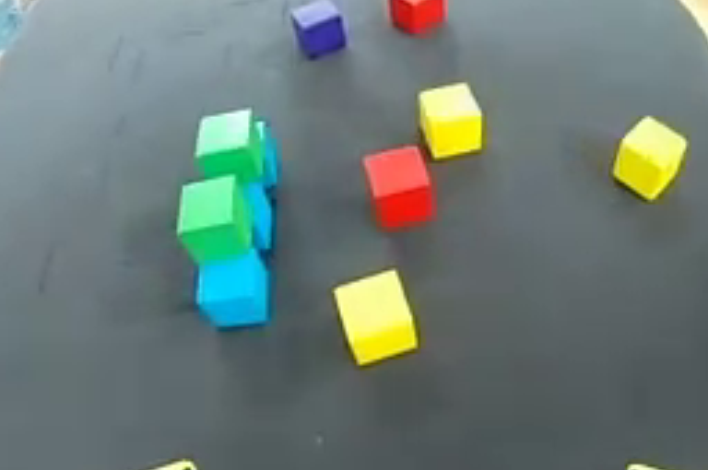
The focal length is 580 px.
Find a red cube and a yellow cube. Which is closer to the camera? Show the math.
Red cube: at (402, 194), depth: about 31.3 cm
Yellow cube: at (371, 305), depth: about 27.6 cm
Depths: 27.6 < 31.3
Closer: yellow cube
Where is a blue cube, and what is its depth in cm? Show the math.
Location: (236, 283)
Endpoints: (197, 288), (266, 288)
Apparent size = 266 - 197 = 69 px
Real size: about 3.6 cm
Depth = focal length * real size / apparent size = 580 * 3.6 / 69 = 30.3 cm
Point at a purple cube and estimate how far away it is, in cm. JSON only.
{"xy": [316, 20], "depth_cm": 39.9}
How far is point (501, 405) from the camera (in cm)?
27.7
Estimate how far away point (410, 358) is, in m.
0.29
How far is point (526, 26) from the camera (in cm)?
42.2
